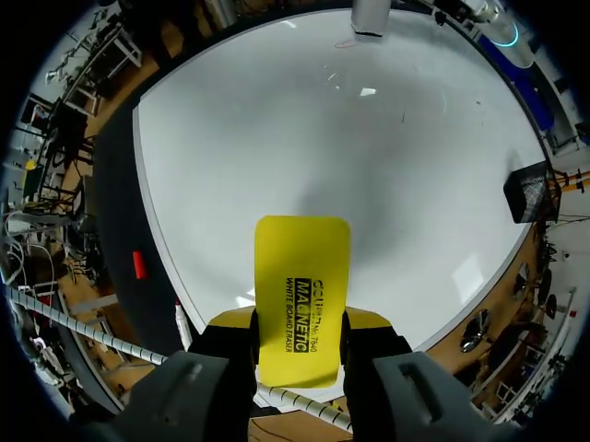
Prompt: For my depth test, please say which of the yellow eraser at column 303, row 295 and the spot at column 202, row 305 is the farther object.
A) the yellow eraser at column 303, row 295
B) the spot at column 202, row 305
Response: B

Prompt: Estimate the camera's range to the spot at column 296, row 267.
A) 1.9 cm
B) 9.1 cm
C) 0.9 cm
D) 4.2 cm
Response: B

Prompt: Measure the straight-line distance from the yellow eraser at column 303, row 295 to the spot at column 234, row 291.
A) 9.0 cm
B) 12.9 cm
C) 18.5 cm
Response: B

Prompt: what depth is the spot at column 275, row 59 at
A) 11.5 cm
B) 20.5 cm
Response: B

Prompt: What's the z-distance of the spot at column 234, row 291 from the camera?
A) 19.0 cm
B) 28.8 cm
Response: A

Prompt: i need the depth for the spot at column 137, row 258
A) 35.1 cm
B) 19.9 cm
Response: B

Prompt: What distance separates the spot at column 230, row 134 from the camera?
A) 4.7 cm
B) 9.7 cm
C) 20.1 cm
D) 41.6 cm
Response: C

